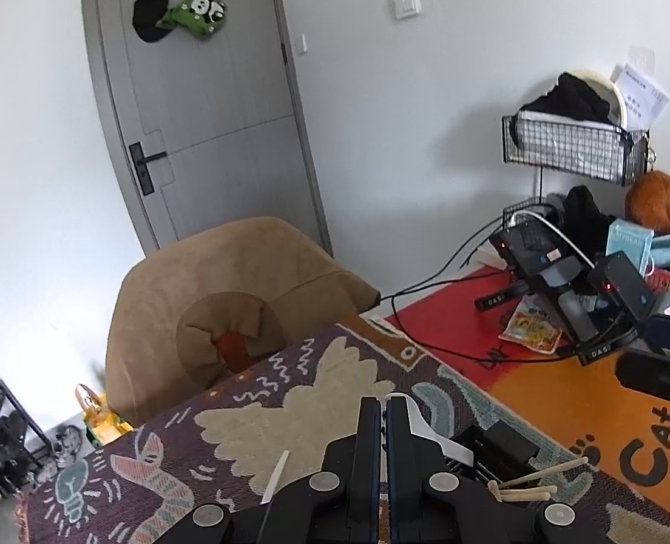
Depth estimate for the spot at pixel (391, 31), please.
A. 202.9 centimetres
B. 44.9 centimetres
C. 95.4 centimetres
C
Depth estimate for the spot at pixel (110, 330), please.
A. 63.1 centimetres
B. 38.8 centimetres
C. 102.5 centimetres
A
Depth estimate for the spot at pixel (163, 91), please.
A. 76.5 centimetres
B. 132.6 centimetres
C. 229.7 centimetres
B
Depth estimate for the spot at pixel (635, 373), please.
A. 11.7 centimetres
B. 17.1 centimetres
A
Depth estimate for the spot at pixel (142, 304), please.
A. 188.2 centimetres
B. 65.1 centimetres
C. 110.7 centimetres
B
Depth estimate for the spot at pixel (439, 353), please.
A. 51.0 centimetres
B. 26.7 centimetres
A
